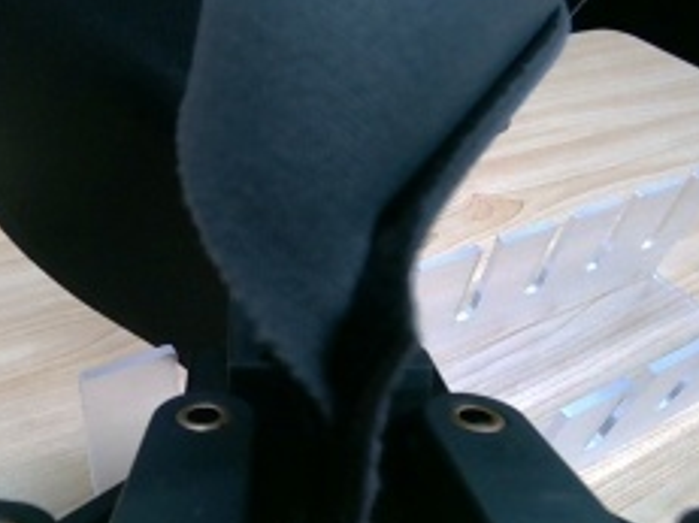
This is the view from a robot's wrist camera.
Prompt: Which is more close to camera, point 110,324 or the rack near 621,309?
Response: point 110,324

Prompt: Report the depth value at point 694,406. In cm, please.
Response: 29.8 cm

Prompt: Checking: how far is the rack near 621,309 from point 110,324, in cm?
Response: 23.9 cm

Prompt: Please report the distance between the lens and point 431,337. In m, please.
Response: 0.264 m

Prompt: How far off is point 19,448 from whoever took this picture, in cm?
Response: 20.9 cm

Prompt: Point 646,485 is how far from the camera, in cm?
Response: 26.1 cm

